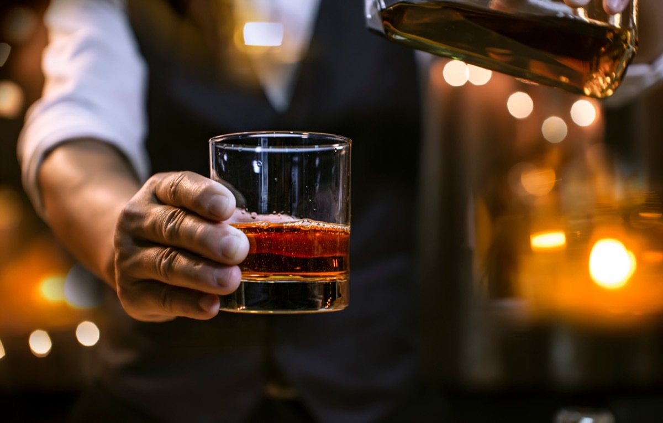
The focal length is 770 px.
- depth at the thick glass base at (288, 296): 43.0 cm
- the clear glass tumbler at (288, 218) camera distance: 43.5 cm
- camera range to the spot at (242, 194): 43.0 cm
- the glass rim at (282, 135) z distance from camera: 43.3 cm
